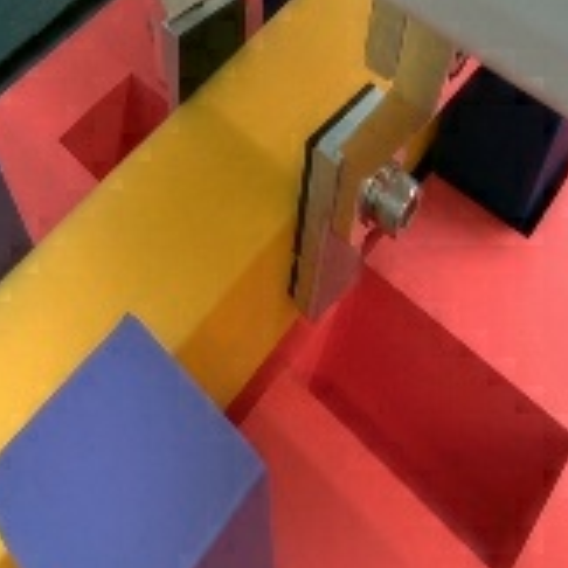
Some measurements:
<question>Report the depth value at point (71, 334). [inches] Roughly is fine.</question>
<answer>The distance from the camera to point (71, 334) is 4 in.</answer>
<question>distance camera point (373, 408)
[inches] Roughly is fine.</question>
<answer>Point (373, 408) appears at a camera distance of 7 in.</answer>
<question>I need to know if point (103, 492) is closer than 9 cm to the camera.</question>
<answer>Yes</answer>
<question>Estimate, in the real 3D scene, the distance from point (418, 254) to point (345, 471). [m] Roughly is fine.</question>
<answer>Point (418, 254) and point (345, 471) sit about 0.05 m from each other.</answer>
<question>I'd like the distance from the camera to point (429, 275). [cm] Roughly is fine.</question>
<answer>The camera is separated from point (429, 275) by 16 cm.</answer>
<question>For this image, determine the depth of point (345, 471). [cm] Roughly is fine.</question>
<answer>Point (345, 471) sits 13 cm from the camera.</answer>
